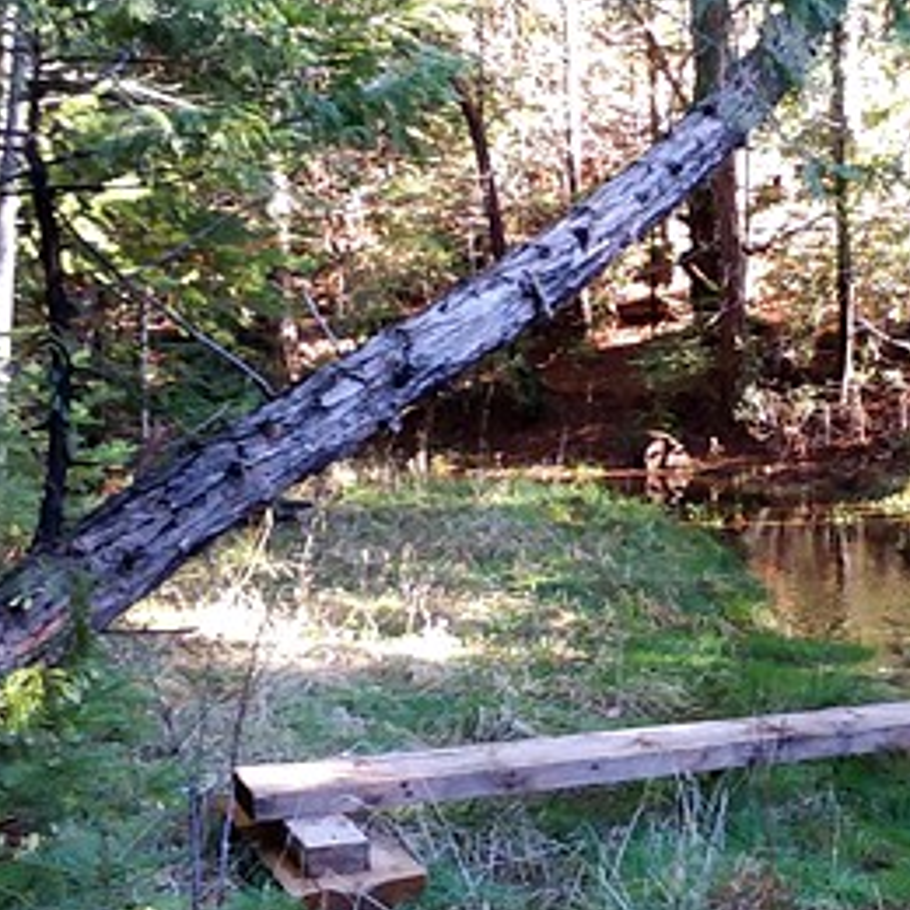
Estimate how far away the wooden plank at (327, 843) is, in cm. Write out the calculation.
Endpoints: (285, 846), (371, 846)
True size ≈ 26.8 cm
Size in pixels = 371 - 285 = 86 px
Focal length ≈ 1680 px
Distance = focal length · true size / size in pixels = 1680 · 26.8 / 86 = 523.5 cm
